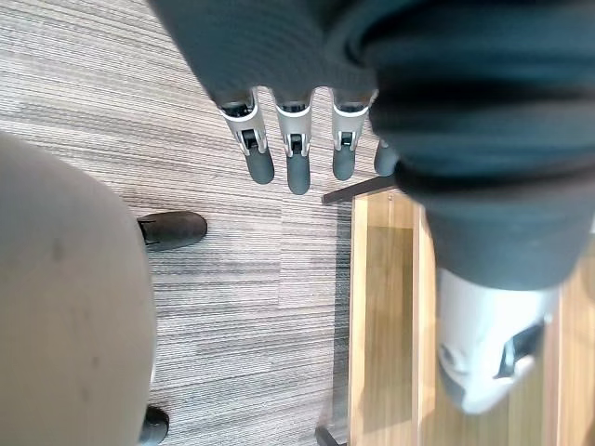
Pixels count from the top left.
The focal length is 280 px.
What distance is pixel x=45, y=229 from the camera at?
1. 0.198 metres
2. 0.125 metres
2. 0.125 metres
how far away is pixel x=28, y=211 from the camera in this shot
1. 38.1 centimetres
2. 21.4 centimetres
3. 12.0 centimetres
3. 12.0 centimetres
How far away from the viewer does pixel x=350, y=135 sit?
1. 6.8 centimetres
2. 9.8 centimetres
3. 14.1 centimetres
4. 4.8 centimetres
3. 14.1 centimetres
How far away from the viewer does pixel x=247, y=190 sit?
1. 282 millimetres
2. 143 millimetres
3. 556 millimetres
3. 556 millimetres
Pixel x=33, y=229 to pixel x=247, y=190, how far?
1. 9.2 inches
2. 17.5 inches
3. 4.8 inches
2. 17.5 inches
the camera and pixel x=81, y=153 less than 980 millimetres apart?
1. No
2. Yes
2. Yes
